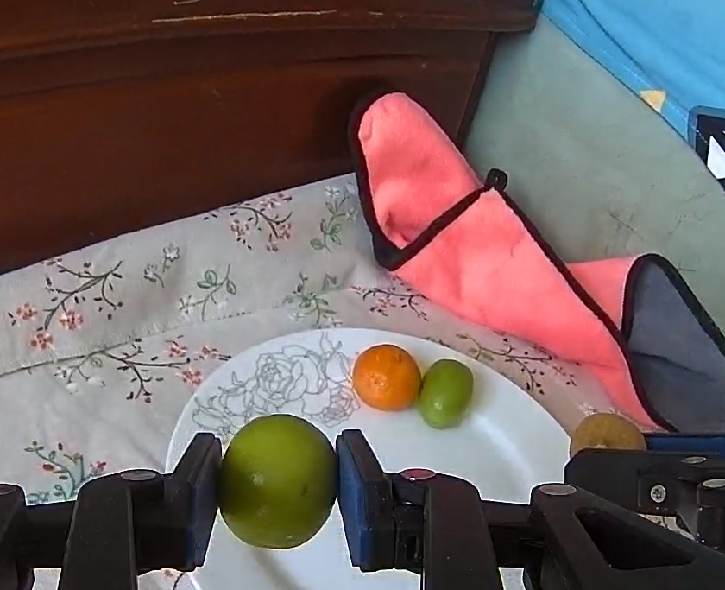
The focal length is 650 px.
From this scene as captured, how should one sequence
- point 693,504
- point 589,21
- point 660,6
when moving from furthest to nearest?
1. point 589,21
2. point 660,6
3. point 693,504

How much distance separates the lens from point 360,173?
0.39 m

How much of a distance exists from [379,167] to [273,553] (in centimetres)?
23.9

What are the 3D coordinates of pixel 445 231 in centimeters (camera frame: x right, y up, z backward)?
(5.3, 4.0, -40.7)

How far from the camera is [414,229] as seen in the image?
41.5 cm

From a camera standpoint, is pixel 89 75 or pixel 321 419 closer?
pixel 89 75

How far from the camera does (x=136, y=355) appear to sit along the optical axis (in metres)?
0.32

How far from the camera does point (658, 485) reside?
0.17m

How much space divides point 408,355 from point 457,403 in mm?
34

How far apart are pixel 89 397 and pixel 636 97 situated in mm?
369

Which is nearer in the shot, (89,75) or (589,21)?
(89,75)

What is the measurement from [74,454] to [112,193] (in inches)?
5.41

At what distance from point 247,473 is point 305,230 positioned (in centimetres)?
26.1

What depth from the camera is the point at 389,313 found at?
1.294ft

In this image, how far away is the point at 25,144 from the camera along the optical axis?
0.874 ft

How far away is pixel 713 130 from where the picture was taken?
13.48 inches

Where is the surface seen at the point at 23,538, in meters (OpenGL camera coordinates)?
(-0.048, -0.036, -0.080)

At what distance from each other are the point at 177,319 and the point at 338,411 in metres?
0.10

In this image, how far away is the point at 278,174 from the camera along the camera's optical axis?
15.17 inches

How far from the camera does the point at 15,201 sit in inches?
11.07

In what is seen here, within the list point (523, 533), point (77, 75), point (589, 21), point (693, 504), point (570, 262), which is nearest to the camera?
point (523, 533)

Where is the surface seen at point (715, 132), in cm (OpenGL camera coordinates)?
(21.7, 9.6, -34.1)

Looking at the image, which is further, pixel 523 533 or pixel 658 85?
pixel 658 85
